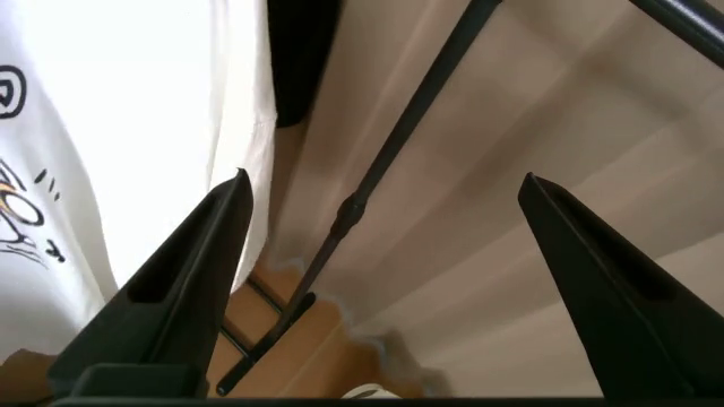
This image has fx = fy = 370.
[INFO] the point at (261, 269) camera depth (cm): 122.2
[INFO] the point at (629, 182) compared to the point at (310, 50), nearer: point at (629, 182)
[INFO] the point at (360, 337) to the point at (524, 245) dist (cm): 78.1
